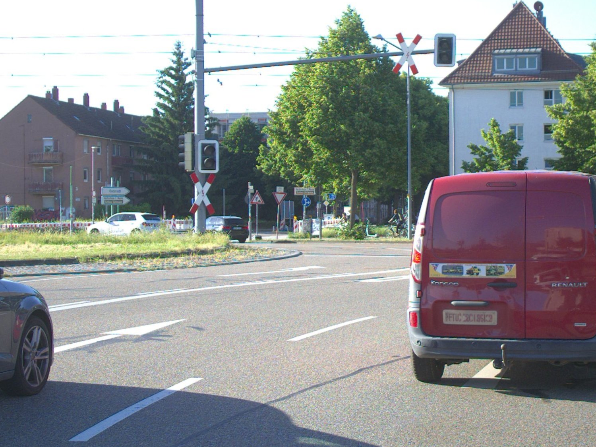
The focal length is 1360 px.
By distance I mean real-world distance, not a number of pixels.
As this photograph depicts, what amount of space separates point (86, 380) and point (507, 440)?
13.7ft

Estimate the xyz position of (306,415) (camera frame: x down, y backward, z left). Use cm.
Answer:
(138, -983, -6)

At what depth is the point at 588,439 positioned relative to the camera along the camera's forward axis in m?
8.98

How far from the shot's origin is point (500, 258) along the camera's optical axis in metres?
10.3

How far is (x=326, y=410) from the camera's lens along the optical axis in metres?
10.0

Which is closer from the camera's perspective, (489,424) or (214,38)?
(489,424)

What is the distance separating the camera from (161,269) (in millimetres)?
27877

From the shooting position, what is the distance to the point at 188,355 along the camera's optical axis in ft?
43.3

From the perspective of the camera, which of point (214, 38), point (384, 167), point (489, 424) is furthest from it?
point (384, 167)

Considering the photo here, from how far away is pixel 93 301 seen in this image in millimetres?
19223

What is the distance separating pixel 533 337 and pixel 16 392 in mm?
3872

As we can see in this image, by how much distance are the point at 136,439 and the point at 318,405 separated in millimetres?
1975

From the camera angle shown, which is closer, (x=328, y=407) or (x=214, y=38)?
(x=328, y=407)

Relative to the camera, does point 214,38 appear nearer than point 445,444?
No

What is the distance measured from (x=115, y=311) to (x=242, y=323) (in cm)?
231

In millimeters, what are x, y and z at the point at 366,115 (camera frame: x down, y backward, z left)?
(-5530, -70386, -3554)

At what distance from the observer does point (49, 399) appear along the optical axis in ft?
34.4

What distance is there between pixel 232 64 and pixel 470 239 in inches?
1225

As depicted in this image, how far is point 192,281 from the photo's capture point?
936 inches

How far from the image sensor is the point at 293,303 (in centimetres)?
1930

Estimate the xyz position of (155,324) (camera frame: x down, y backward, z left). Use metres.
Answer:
(1.19, -16.06, 1.68)

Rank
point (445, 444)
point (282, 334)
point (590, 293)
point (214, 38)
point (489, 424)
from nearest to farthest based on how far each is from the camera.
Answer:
1. point (445, 444)
2. point (489, 424)
3. point (590, 293)
4. point (282, 334)
5. point (214, 38)

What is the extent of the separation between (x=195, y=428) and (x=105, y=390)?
187 centimetres
